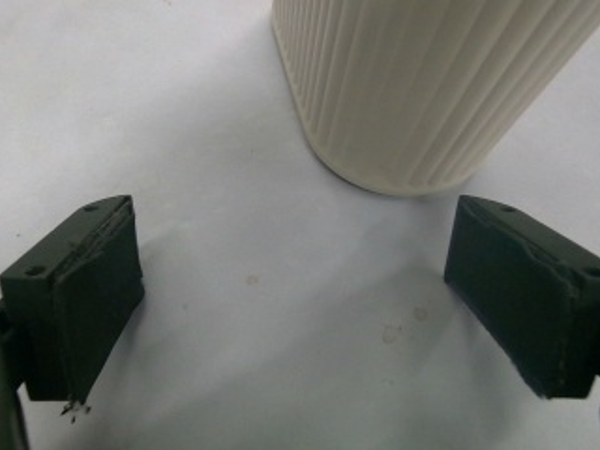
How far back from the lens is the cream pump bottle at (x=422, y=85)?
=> 0.085 m
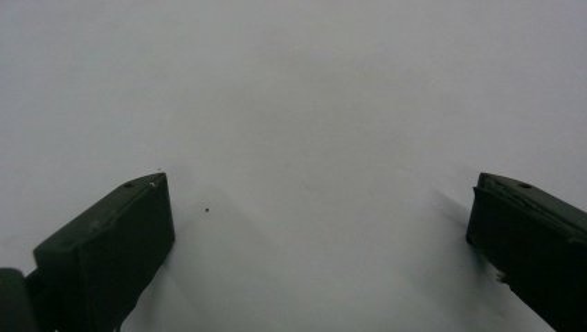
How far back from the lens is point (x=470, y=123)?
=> 0.114 m
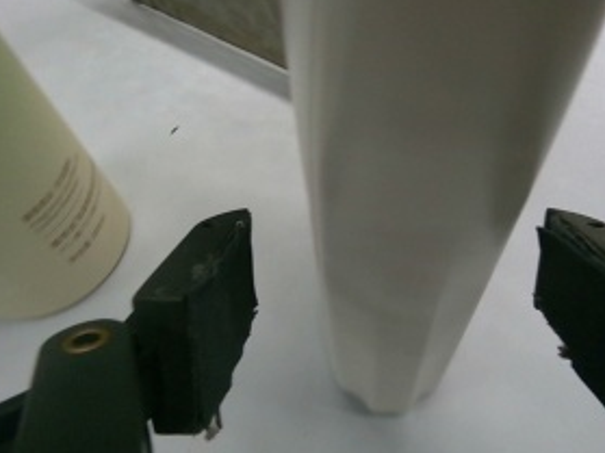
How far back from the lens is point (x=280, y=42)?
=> 0.275 m
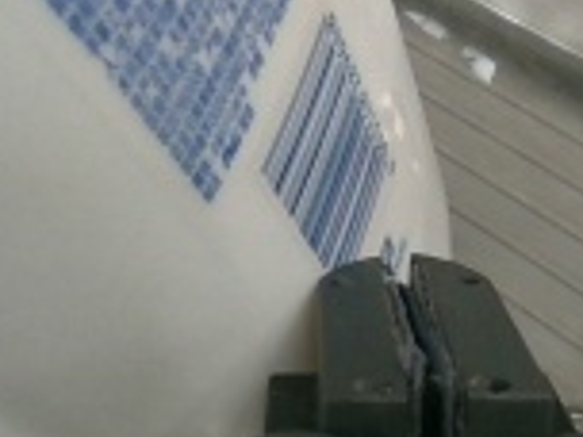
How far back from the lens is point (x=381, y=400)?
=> 0.079 m
